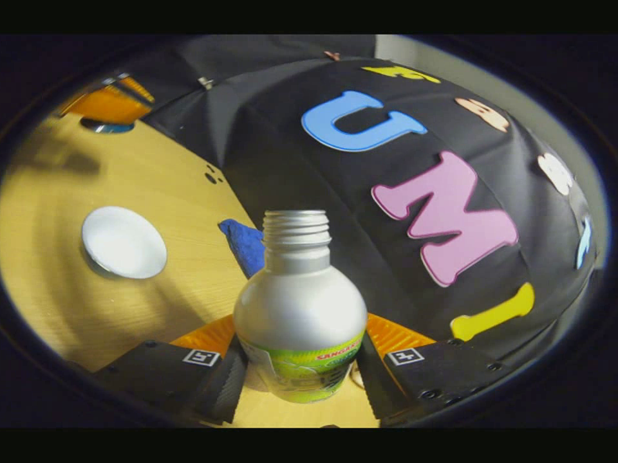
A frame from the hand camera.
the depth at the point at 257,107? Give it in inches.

approximately 18.2 inches

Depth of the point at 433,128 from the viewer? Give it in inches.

approximately 16.7 inches

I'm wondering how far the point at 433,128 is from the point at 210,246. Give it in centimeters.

approximately 63.4 centimeters

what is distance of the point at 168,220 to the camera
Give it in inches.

approximately 9.9 inches

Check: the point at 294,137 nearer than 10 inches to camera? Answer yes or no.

no

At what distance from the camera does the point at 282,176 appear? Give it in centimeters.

approximately 55.9 centimeters

